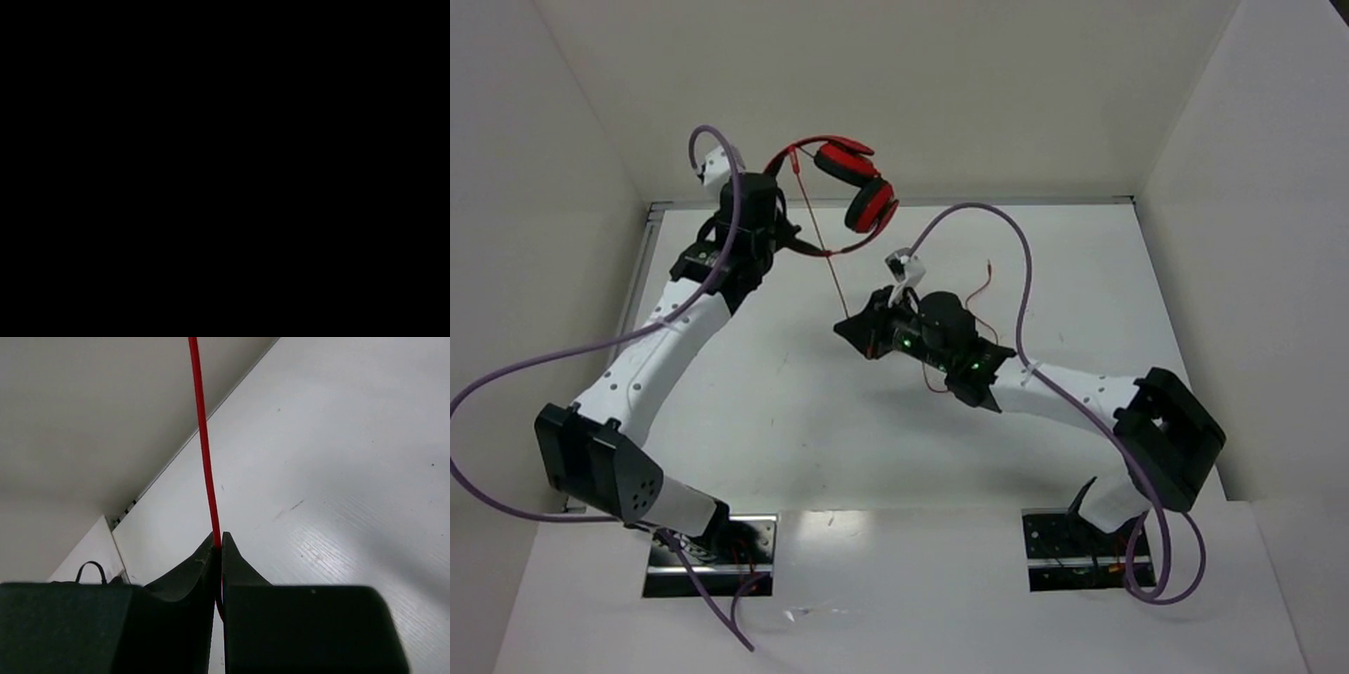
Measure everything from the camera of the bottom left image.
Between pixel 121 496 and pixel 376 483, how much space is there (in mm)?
543

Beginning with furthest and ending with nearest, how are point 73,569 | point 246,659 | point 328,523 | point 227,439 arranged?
point 73,569 → point 227,439 → point 328,523 → point 246,659

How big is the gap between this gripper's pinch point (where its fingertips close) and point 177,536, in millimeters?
356

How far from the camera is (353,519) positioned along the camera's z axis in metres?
0.331

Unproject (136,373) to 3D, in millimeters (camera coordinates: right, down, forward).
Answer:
(-187, -256, 537)

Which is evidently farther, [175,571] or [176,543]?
[176,543]

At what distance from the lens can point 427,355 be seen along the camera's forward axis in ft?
1.228

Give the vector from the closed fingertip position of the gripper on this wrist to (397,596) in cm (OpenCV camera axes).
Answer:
(17.2, 7.4, 12.3)

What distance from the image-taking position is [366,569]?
0.299m

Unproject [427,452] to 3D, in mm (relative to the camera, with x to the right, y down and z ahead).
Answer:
(228, -59, 317)

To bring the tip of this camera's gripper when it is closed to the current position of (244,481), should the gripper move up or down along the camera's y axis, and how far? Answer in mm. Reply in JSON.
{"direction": "up", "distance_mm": 56}

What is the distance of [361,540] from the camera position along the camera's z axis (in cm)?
31.5

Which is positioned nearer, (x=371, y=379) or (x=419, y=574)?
(x=419, y=574)

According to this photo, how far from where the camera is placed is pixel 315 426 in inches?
16.85

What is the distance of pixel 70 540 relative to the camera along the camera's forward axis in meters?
0.647

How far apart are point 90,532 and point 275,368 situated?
1.824 ft

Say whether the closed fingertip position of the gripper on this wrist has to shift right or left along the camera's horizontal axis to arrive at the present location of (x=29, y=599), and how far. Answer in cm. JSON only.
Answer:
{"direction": "left", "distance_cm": 1.9}

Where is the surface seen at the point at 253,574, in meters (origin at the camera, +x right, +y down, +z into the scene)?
(0.007, 0.023, 0.091)

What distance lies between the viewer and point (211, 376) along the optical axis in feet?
2.029

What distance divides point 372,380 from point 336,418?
2.96 inches

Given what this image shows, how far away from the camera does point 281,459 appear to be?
1.429 ft

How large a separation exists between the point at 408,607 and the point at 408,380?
11.73 inches

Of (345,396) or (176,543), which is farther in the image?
(176,543)

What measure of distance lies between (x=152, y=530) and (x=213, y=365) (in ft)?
1.254

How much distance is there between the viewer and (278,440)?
0.458 metres

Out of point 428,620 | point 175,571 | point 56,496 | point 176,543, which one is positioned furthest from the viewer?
point 56,496

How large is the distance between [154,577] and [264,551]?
214 millimetres
